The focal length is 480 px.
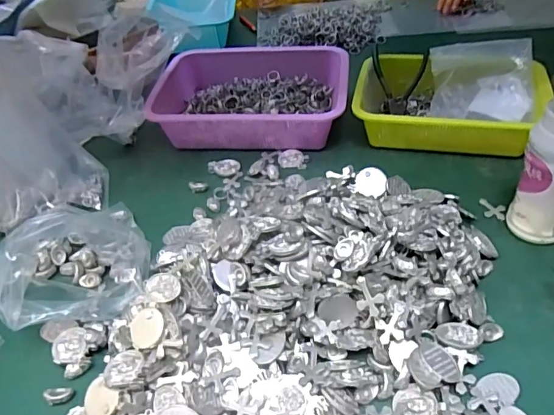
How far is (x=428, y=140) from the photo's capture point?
0.687 m

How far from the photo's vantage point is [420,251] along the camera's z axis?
0.481 meters

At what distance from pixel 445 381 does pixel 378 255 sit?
132 mm

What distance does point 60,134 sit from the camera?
0.707m

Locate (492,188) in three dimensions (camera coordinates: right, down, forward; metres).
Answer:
(0.286, -0.025, 0.641)

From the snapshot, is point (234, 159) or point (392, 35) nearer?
point (234, 159)

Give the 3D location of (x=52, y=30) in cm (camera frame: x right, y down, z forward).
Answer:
(-41.3, -32.6, 88.9)

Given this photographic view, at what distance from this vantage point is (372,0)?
1129 mm

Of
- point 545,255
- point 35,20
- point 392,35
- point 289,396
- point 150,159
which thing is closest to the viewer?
point 289,396

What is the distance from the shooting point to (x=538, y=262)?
558mm

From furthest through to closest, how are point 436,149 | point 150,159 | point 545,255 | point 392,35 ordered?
1. point 392,35
2. point 150,159
3. point 436,149
4. point 545,255

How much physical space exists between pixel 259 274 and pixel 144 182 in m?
0.304

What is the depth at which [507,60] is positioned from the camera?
0.726 metres

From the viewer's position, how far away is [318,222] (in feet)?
1.681

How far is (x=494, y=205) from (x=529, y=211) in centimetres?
7.2

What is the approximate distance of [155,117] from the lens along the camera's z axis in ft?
2.387

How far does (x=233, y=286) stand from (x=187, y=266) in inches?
2.20

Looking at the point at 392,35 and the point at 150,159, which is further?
the point at 392,35

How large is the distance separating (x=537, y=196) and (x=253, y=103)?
43.5 centimetres

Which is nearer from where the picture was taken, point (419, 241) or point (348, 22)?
point (419, 241)

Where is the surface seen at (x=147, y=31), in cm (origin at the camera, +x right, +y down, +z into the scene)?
(-19.8, -27.0, 74.0)

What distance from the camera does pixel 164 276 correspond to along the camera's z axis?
492 mm

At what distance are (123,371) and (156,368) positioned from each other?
0.030 metres
